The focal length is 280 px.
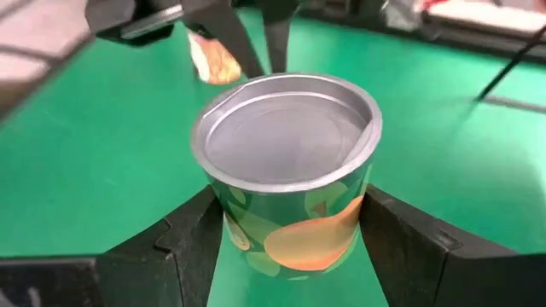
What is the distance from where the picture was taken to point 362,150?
0.261ft

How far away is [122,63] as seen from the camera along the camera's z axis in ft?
1.14

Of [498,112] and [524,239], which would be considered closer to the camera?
[524,239]

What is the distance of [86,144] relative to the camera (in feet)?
0.89

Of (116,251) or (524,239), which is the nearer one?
(116,251)

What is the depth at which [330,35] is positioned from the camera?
42.3 centimetres

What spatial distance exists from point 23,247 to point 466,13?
678 millimetres

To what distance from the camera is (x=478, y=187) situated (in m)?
0.28

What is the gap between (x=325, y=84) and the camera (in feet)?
0.36

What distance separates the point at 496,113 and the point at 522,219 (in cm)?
15.0

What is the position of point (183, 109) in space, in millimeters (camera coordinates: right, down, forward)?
(-97, -48, 309)

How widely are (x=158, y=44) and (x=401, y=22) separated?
361 millimetres

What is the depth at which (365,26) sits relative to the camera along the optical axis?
1.412 feet

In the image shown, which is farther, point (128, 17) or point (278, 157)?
point (128, 17)

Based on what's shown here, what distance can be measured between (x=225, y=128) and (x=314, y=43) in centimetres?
34.9

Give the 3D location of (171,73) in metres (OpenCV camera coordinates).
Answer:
(-0.124, -0.097, 0.342)

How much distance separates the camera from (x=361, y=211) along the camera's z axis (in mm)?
101
